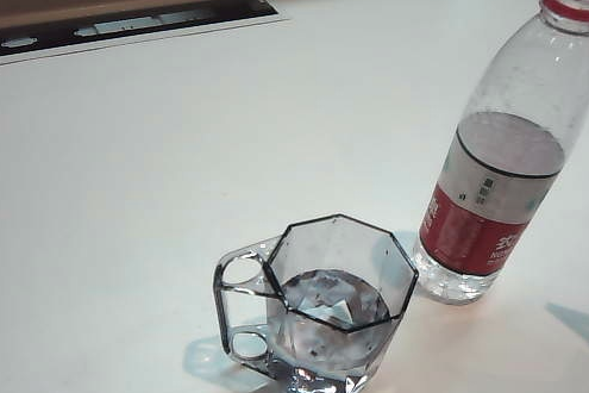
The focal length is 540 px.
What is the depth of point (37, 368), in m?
0.343
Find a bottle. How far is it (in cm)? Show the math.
Pixel: (522, 118)
Endpoints: (466, 111), (565, 160)
Span in the image = √((565 − 466)² + (160 − 111)²) = 110 px
Real span ≈ 6.4 cm
Depth = focal length × real span / span in the image = 540 × 6.4 / 110 = 31.4 cm
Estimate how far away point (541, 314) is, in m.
0.416
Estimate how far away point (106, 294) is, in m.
0.384
